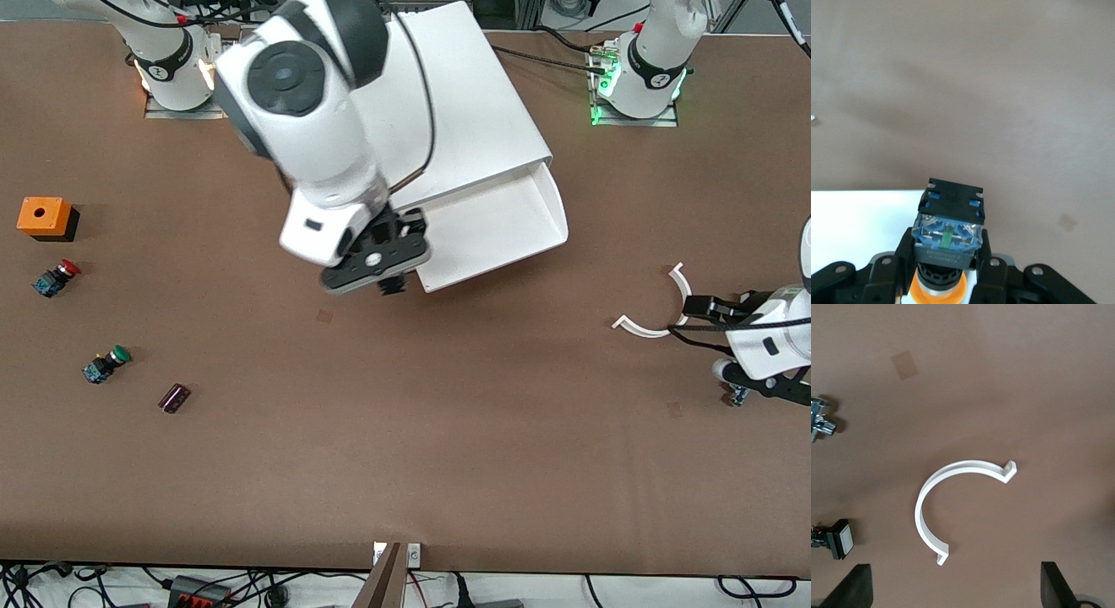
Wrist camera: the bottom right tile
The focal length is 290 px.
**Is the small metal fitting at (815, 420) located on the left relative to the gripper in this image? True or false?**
true

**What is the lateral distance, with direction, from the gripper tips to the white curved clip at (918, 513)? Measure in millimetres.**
left by 72 mm

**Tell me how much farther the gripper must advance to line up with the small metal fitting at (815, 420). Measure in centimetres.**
19.3 cm

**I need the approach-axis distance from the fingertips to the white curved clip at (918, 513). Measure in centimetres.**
24.2 cm

